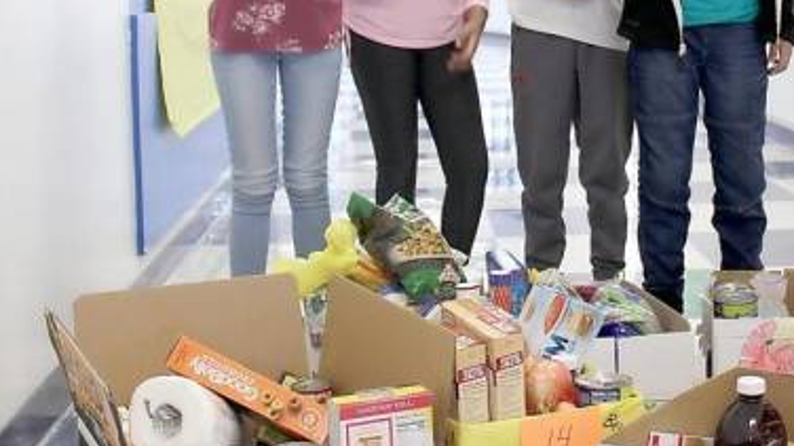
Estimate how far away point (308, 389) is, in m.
1.422
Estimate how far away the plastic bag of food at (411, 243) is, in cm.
175.4
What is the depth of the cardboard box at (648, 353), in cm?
161.5
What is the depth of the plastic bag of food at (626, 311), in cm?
171.5
